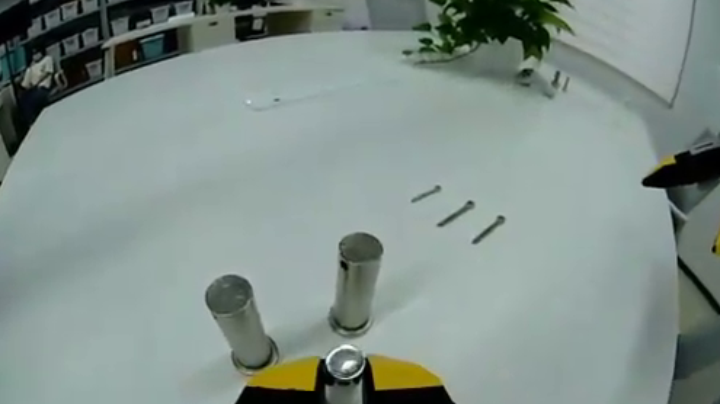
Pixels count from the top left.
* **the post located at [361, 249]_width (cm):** 1.8
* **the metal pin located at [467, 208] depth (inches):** 10.4
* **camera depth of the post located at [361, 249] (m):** 0.136
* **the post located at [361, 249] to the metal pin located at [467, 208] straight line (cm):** 17.0
